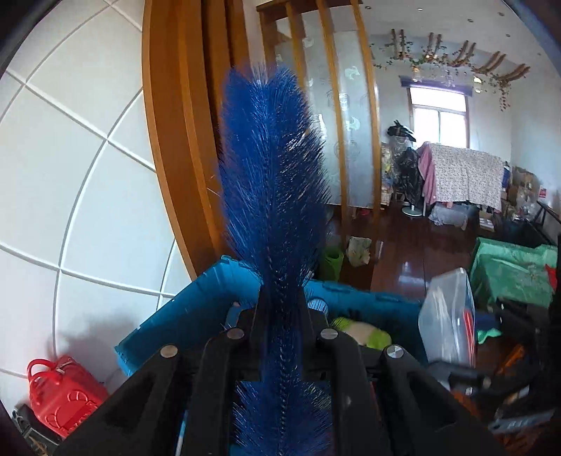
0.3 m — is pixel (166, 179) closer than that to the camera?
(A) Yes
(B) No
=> B
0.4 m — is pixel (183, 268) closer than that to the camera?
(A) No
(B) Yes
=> A
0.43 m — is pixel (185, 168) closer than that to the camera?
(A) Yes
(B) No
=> B
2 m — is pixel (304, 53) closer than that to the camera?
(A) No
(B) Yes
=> B
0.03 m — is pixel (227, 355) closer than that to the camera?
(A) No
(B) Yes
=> A
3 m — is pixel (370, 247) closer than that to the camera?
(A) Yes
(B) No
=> A
